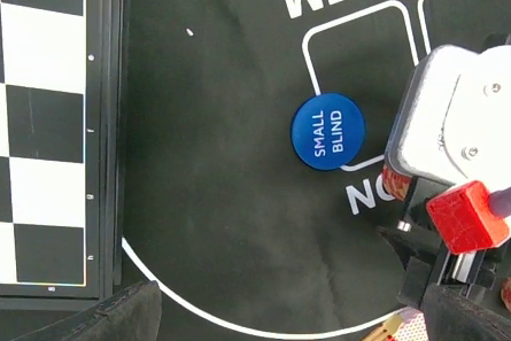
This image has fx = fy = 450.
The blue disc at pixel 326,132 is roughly 5.0 cm across.
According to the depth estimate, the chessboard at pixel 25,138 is 22.6 cm from the camera.
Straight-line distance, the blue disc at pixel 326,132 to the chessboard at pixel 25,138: 17.2 cm.
